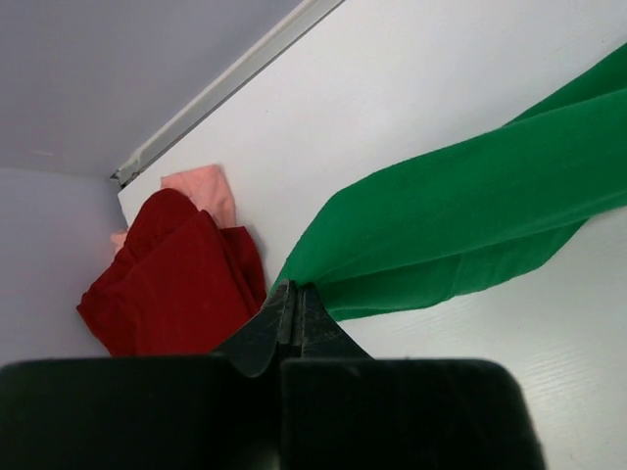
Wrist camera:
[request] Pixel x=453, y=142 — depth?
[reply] 37.7 cm, roughly.
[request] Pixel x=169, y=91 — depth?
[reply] 49.8 cm, roughly.
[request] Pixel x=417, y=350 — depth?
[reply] 39.7 cm, roughly.
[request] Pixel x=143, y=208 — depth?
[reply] 50.0 cm, roughly.
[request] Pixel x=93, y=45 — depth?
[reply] 38.7 cm, roughly.
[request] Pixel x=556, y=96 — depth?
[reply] 32.9 cm, roughly.
